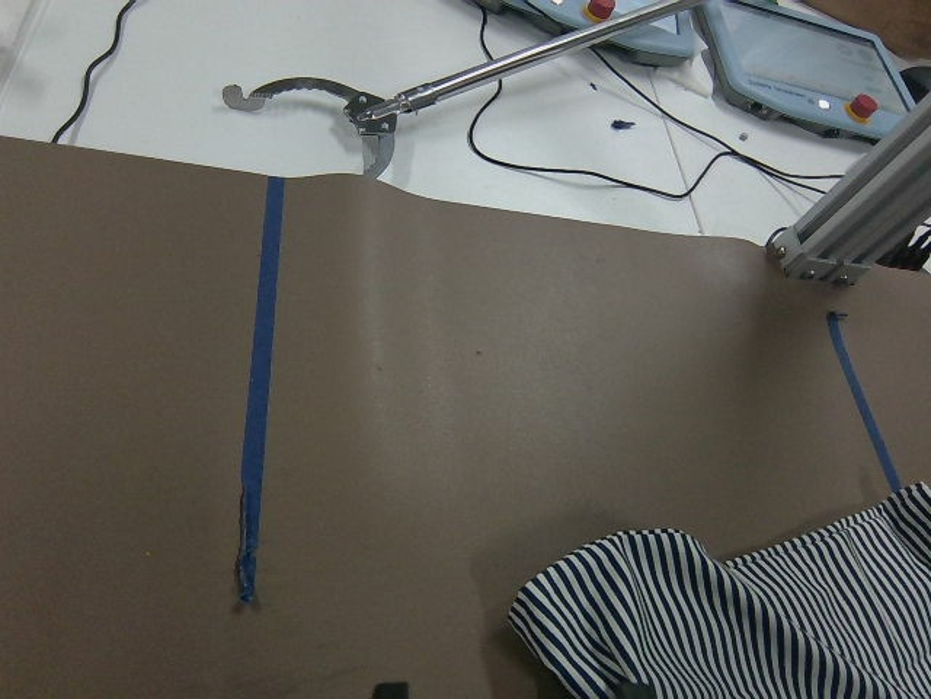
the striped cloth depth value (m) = 0.374
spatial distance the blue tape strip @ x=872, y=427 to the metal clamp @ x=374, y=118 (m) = 0.458
